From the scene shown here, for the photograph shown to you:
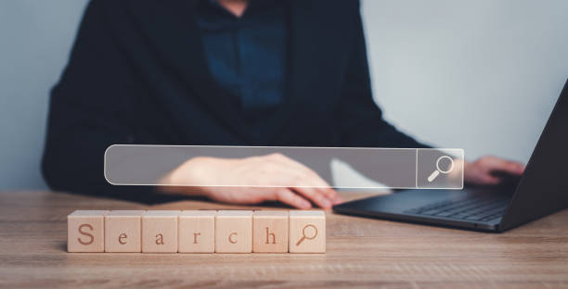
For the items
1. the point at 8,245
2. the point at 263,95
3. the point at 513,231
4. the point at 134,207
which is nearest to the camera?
the point at 8,245

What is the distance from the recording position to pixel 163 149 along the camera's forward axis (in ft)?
2.49

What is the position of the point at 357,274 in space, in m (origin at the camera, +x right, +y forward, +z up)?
(0.06, 0.34, -0.11)

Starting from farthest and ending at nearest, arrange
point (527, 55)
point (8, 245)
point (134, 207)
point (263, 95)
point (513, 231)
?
1. point (263, 95)
2. point (527, 55)
3. point (134, 207)
4. point (513, 231)
5. point (8, 245)

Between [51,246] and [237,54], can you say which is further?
[237,54]

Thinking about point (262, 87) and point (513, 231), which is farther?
point (262, 87)

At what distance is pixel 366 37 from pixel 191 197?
2.02 feet

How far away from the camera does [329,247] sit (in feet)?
1.39

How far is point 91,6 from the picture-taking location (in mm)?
984

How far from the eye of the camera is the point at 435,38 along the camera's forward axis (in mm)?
806

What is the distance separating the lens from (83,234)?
0.40 metres

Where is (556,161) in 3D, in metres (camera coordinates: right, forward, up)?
(0.31, 0.48, -0.02)

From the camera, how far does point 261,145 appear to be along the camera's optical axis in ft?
3.22

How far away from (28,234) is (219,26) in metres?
0.67

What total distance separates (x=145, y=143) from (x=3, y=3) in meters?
0.42

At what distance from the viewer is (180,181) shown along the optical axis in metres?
0.72

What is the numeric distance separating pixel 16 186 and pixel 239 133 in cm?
67

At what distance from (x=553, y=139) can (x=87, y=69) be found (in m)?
0.86

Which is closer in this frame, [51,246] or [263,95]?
[51,246]

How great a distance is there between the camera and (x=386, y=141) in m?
0.89

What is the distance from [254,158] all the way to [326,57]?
384 mm

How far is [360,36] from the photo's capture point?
1.08 meters

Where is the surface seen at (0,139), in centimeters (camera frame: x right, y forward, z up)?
(-71, 105, 1)
